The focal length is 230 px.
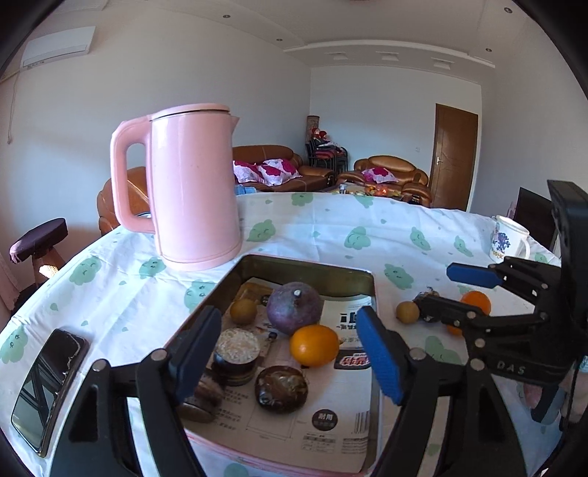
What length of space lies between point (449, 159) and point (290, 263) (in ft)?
14.68

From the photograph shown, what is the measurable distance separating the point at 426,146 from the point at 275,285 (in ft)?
14.46

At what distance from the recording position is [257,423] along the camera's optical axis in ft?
0.41

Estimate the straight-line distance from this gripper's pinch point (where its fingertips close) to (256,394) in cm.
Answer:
7.0

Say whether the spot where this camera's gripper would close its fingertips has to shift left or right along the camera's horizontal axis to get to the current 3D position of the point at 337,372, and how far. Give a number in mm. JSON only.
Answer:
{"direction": "right", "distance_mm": 43}

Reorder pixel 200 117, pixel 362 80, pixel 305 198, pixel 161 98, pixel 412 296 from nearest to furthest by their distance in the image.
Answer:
pixel 200 117
pixel 412 296
pixel 305 198
pixel 161 98
pixel 362 80

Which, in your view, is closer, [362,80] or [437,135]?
[437,135]

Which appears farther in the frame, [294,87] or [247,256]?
[294,87]

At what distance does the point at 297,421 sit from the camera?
128mm

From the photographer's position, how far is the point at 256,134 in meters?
3.15

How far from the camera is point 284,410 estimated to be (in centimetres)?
12.8

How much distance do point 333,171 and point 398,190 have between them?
117.3 cm

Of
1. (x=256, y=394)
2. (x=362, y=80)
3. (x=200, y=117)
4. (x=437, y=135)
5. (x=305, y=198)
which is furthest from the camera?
(x=362, y=80)

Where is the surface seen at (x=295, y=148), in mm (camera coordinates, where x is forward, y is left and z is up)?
(4100, -155, 2021)

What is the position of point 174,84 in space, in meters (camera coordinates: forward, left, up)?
(1.782, 1.292, 1.895)

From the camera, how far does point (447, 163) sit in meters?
3.16

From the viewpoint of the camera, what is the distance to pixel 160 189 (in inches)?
10.16

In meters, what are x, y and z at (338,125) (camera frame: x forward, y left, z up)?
(3.961, -1.030, 2.549)

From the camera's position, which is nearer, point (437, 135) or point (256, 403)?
point (256, 403)

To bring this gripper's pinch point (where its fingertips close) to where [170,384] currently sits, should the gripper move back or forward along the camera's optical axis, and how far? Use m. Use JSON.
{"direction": "back", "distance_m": 0.071}

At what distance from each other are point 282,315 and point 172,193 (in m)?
0.21

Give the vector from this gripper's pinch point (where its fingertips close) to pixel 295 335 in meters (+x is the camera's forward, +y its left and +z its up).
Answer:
(0.043, -0.007, -0.034)

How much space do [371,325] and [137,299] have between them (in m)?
0.27

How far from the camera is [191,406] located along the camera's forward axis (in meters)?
0.10

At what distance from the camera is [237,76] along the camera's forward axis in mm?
2432

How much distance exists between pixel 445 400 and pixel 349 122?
185.17 inches

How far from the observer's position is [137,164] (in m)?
1.83
